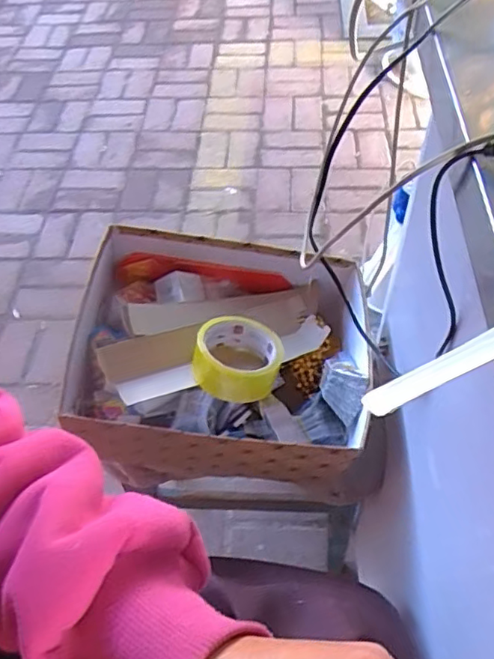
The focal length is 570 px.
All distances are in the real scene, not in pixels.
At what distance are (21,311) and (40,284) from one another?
8.5 cm

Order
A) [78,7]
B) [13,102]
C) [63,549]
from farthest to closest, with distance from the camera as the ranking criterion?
[78,7] > [13,102] > [63,549]

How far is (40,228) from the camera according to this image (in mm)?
1522

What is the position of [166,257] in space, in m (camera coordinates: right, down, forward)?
(-0.095, -0.085, 0.676)

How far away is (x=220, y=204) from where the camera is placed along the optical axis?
150.1cm

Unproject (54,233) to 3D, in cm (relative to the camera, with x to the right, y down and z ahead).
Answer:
(-50.7, -25.2, 150.3)

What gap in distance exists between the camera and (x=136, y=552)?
25.1 centimetres

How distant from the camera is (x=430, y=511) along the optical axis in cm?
47.6

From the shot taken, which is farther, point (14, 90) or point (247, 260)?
point (14, 90)

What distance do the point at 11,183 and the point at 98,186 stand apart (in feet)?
0.940

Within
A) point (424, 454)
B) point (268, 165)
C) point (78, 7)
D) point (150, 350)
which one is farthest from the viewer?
point (78, 7)

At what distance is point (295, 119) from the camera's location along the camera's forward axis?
1622 millimetres

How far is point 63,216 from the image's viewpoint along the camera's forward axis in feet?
5.033

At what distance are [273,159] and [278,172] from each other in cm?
4.9

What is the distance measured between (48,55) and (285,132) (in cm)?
104.6

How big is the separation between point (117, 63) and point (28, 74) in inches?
13.31

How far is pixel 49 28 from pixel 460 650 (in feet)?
7.895

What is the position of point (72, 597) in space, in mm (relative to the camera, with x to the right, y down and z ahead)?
(-74, 113, 234)

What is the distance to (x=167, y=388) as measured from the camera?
56.6 cm

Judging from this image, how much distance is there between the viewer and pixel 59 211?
154.4cm

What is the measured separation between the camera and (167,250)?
0.671 m

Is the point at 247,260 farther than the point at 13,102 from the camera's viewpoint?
No

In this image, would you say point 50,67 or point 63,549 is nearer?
point 63,549
